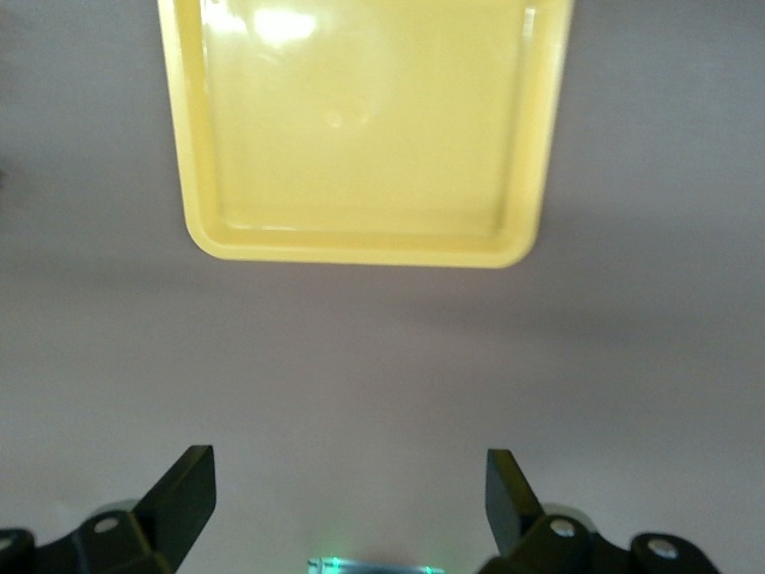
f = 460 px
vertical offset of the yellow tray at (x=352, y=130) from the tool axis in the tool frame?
0.176 meters up.
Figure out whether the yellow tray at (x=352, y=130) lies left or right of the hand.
Left.
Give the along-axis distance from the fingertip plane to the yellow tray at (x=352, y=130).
Around 0.296 meters.
